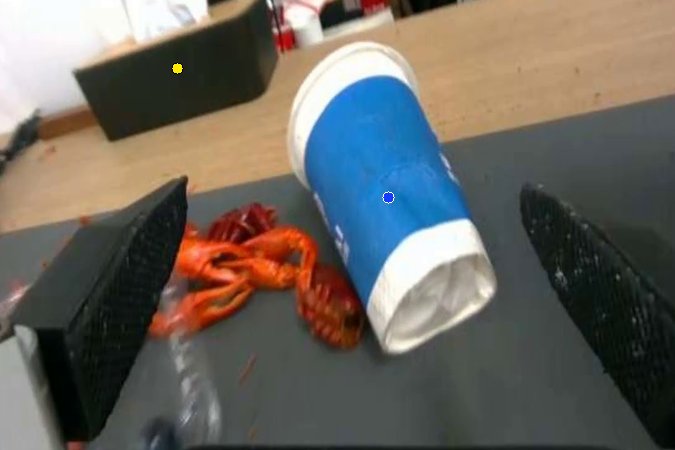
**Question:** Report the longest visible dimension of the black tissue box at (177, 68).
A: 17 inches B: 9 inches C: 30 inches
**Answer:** B

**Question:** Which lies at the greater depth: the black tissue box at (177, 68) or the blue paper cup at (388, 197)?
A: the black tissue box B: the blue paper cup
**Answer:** A

